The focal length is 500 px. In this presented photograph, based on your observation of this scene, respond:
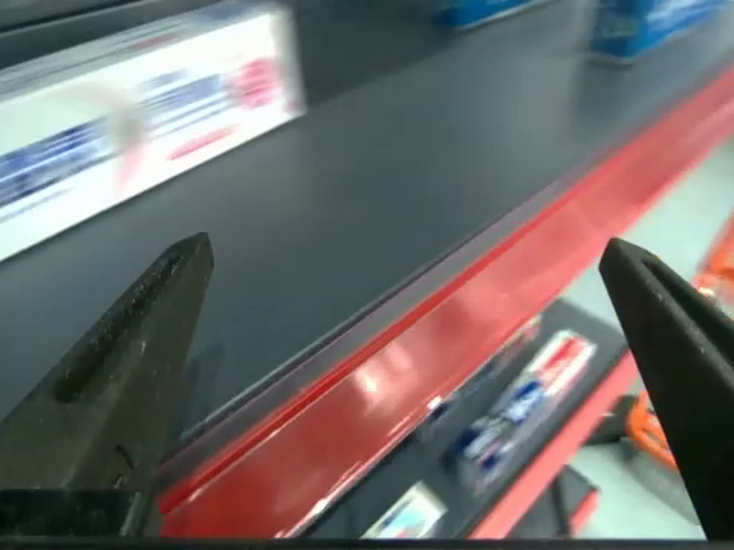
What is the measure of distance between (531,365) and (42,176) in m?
0.56

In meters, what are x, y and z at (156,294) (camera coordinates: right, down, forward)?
(-0.044, 0.004, 0.105)

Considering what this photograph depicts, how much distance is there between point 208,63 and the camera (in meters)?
0.25

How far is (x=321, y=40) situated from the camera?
37.2cm

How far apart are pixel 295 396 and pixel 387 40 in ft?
1.01

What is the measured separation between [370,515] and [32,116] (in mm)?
455

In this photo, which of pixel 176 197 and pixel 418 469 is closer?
pixel 176 197

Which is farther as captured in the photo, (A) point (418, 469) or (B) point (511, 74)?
(A) point (418, 469)

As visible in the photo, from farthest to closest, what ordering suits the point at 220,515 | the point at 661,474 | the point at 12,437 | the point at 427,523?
the point at 661,474, the point at 427,523, the point at 220,515, the point at 12,437

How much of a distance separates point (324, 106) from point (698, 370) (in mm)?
262

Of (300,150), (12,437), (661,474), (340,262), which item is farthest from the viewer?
(661,474)

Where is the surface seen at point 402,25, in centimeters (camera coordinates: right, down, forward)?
(2.8, -19.9, 39.9)

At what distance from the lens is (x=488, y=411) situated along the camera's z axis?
22.70 inches

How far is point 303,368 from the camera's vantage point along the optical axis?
169 mm

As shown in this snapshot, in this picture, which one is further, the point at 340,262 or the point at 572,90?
the point at 572,90

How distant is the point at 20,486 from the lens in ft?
0.22

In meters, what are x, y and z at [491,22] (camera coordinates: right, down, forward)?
(0.102, -0.207, 0.410)

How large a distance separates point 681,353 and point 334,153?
0.668 feet

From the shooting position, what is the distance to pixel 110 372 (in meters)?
0.09

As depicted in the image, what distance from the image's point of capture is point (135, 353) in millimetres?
90

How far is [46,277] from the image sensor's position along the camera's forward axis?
0.21 metres

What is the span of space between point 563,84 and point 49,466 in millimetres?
329

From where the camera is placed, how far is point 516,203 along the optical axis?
22.5 cm
